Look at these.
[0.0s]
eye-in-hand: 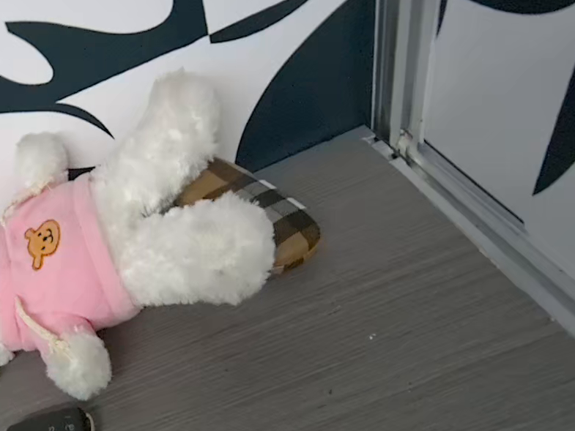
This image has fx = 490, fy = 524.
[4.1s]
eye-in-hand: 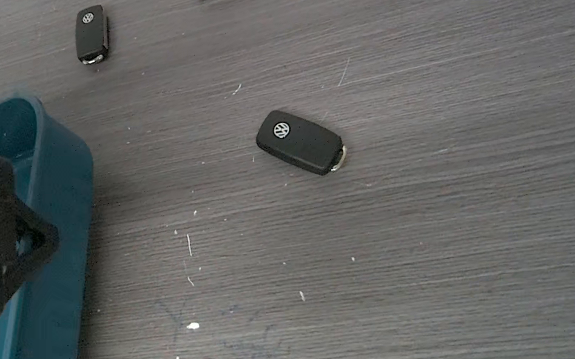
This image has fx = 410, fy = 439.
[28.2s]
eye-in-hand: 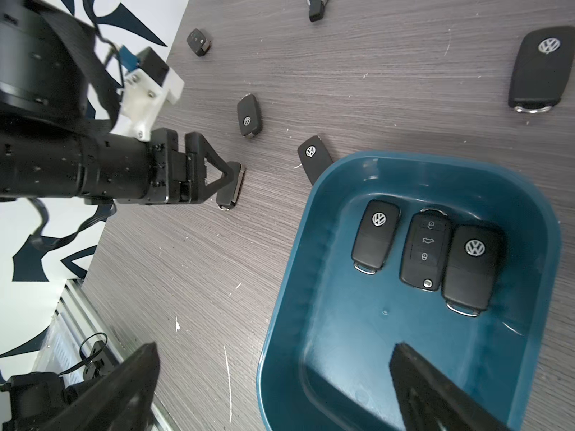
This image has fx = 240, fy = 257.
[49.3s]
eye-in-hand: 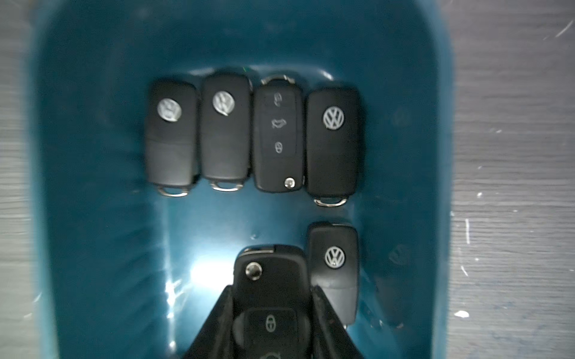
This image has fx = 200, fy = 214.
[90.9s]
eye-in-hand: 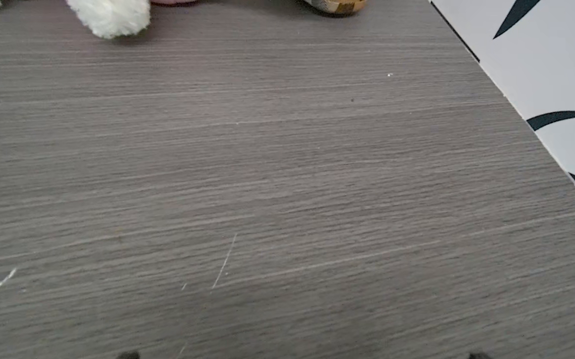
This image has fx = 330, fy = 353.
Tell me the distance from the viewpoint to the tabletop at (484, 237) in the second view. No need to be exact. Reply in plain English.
29 cm from the camera.
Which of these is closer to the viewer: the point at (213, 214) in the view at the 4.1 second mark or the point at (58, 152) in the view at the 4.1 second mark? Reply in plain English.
The nearer one is the point at (58, 152) in the view at the 4.1 second mark.
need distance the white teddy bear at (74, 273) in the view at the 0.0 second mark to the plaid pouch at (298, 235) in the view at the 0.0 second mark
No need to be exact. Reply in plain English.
I get 18 cm.
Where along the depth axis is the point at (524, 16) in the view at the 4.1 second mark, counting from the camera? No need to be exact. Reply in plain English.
Roughly 34 cm from the viewpoint.
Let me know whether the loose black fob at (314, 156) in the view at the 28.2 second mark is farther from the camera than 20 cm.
yes
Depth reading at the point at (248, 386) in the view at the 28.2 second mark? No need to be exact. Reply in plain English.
About 30 cm from the camera.
